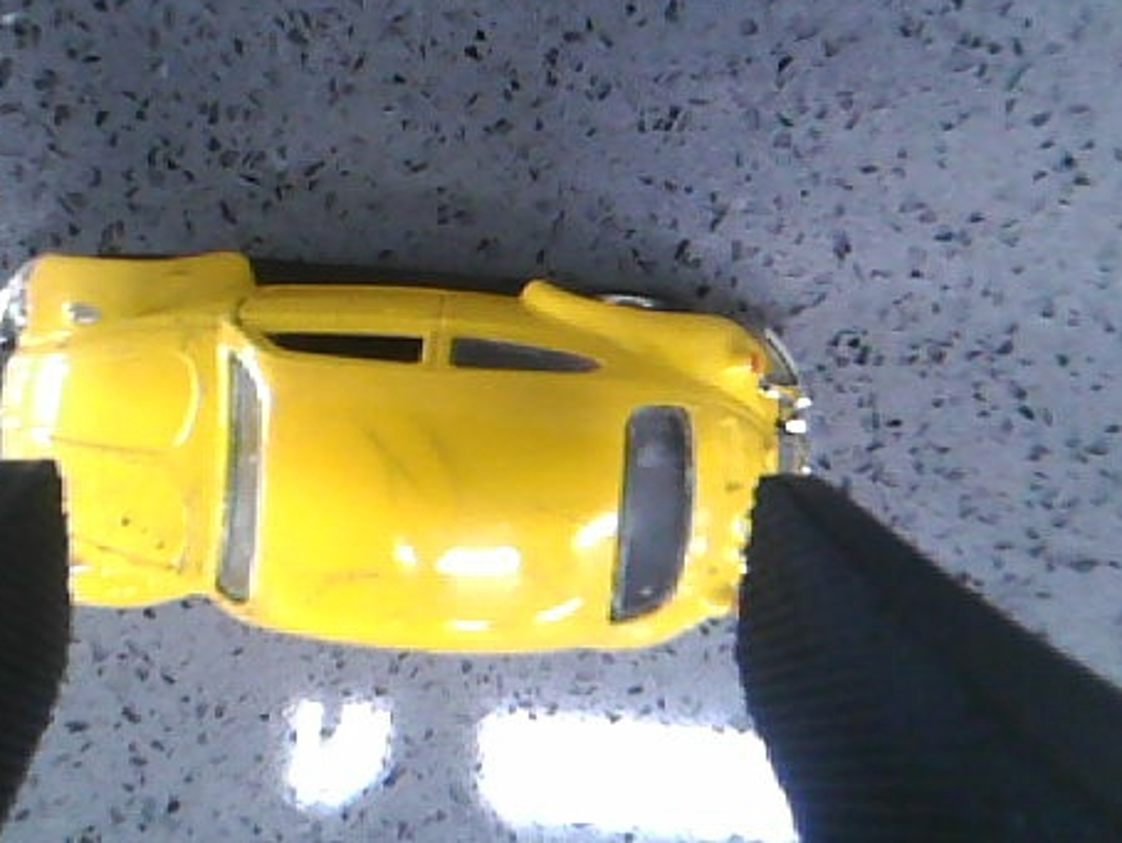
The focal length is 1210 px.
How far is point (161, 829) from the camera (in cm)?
18.8
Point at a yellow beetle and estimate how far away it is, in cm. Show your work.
Location: (431, 468)
Opposite edges: (372, 642), (403, 285)
Size in the image = sqrt((403 - 372)**2 + (642 - 285)**2) = 358 px
Real size ~ 4.5 cm
Distance = focal length * real size / size in the image = 1210 * 4.5 / 358 = 15.2 cm
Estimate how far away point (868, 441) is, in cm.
17.5
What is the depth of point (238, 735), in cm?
18.6
